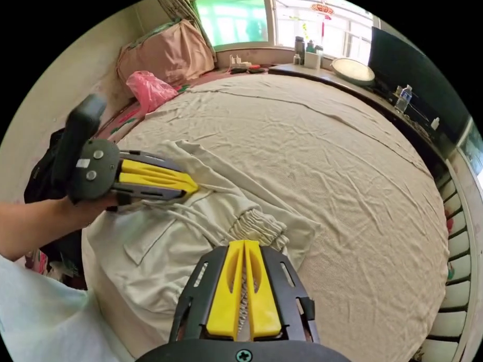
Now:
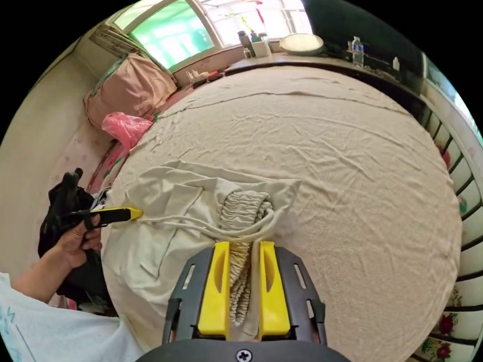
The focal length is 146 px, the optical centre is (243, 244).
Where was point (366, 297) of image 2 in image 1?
[343, 341]
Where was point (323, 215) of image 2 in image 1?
[328, 255]
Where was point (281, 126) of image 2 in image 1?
[313, 146]
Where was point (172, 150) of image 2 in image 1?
[191, 129]
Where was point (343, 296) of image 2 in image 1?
[324, 336]
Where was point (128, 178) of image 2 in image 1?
[135, 143]
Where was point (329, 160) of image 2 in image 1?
[349, 199]
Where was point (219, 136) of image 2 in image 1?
[246, 132]
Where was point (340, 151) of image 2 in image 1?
[361, 195]
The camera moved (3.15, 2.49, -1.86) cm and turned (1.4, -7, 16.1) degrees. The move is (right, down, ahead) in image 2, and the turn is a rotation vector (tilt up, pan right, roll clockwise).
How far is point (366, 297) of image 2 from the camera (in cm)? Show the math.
Match in image 1: (343, 341)
Lens distortion: too large to triangulate
Estimated depth ≈ 15.7 cm
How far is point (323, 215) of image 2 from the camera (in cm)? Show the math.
Match in image 1: (328, 255)
Lens distortion: too large to triangulate
Estimated depth ≈ 20.5 cm
